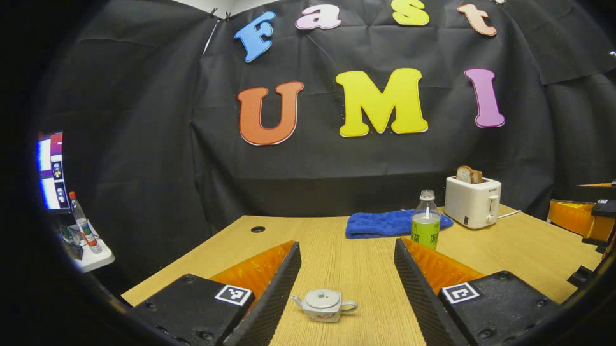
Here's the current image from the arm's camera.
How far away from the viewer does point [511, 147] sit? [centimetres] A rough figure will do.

about 51 centimetres

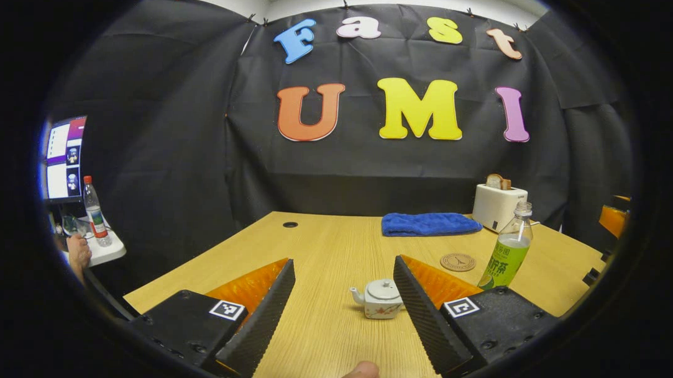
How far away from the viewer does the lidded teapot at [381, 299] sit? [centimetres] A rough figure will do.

about 22 centimetres

